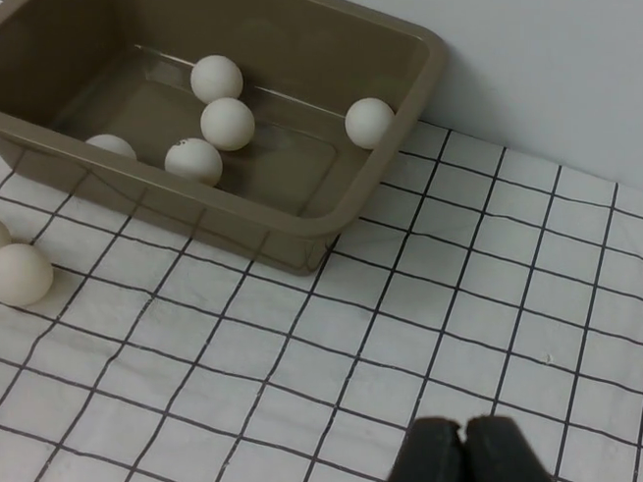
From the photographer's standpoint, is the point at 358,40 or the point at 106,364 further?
the point at 358,40

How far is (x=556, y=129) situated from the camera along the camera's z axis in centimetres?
68.8

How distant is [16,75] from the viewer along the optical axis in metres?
0.68

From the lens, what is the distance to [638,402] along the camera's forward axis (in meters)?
0.57

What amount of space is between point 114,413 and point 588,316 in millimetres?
322

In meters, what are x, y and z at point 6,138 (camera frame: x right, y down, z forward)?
(-0.210, -0.069, 0.637)

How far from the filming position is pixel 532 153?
717 millimetres

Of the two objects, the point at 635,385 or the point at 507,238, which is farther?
the point at 507,238

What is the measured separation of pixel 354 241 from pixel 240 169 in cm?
11.2

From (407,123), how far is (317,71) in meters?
0.14

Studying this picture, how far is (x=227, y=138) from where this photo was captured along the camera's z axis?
0.68 metres

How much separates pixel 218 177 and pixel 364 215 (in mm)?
110

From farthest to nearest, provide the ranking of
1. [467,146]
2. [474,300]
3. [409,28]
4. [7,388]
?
[467,146] → [409,28] → [474,300] → [7,388]

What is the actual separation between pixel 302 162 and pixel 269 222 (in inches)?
6.22

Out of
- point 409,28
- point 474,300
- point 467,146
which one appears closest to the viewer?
point 474,300

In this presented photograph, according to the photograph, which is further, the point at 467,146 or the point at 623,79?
the point at 467,146

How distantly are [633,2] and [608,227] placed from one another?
0.566 ft

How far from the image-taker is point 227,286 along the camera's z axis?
62.6 cm

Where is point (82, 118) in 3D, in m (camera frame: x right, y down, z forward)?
(-0.184, -0.096, 0.728)

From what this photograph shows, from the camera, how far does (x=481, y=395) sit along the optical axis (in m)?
0.57

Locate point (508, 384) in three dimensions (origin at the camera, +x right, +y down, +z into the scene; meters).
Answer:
(0.123, 0.095, 0.578)

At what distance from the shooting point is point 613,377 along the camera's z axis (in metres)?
0.58

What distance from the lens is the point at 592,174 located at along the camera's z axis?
2.307 feet
